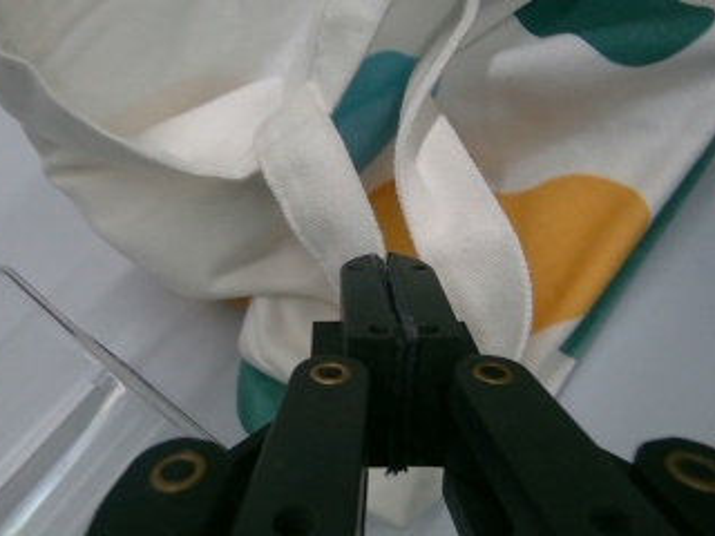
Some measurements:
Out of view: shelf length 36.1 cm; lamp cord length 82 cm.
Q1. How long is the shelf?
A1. 36.1 cm

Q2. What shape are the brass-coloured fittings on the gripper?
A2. Round rings

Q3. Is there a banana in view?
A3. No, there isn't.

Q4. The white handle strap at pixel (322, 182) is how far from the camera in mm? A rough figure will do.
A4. 121 millimetres.

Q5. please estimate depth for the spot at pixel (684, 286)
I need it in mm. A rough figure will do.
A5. 201 millimetres.

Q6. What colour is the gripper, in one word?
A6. Black

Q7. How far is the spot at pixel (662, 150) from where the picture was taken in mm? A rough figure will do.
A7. 203 millimetres.

